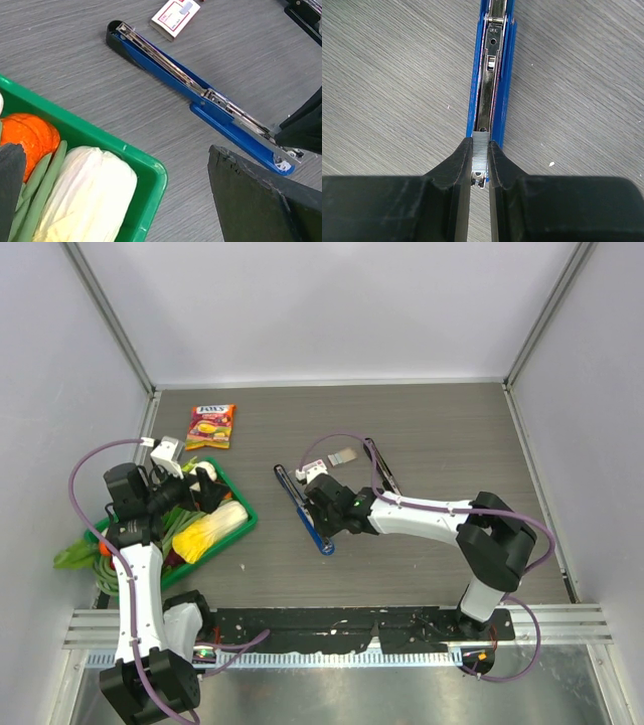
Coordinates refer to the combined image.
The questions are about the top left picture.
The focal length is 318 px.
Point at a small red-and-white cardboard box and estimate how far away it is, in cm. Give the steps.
Position in the image: (175, 11)
Edges: (165, 4), (187, 23)
Size in the image = sqrt((187 - 165)**2 + (23 - 4)**2) = 29 px
Actual size ~ 3.9 cm
Depth = focal length * actual size / size in the image = 318 * 3.9 / 29 = 42.8 cm
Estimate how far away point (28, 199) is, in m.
0.246
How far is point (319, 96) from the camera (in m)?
0.305
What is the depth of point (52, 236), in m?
0.238
